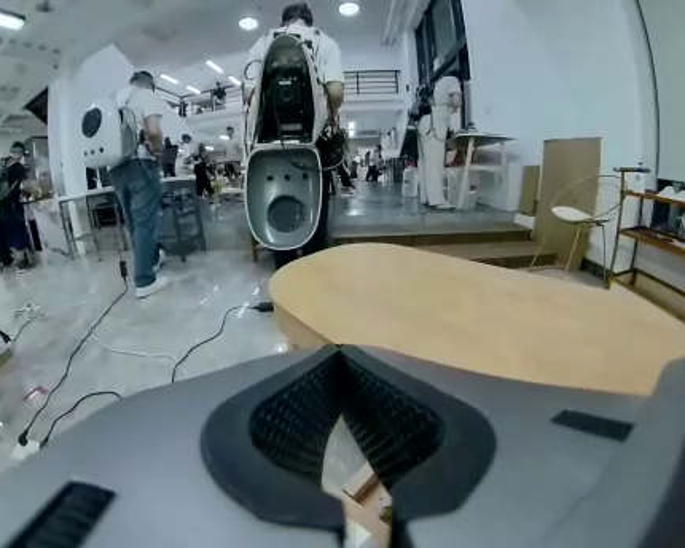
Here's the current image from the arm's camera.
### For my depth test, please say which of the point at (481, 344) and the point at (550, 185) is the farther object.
It would be the point at (550, 185).

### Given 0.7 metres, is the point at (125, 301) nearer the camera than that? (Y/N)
N

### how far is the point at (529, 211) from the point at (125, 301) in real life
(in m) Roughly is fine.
Close to 3.4 metres.

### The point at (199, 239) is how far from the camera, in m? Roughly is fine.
2.2 metres.

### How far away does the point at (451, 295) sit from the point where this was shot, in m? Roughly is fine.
Close to 0.5 metres.

